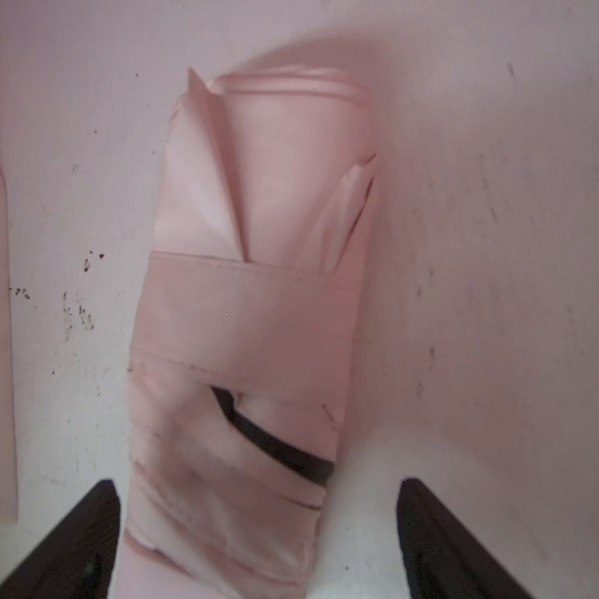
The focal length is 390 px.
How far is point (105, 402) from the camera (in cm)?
17.2
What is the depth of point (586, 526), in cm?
10.0
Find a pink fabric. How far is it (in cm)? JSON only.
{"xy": [247, 307], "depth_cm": 10.1}
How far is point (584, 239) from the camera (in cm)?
10.8
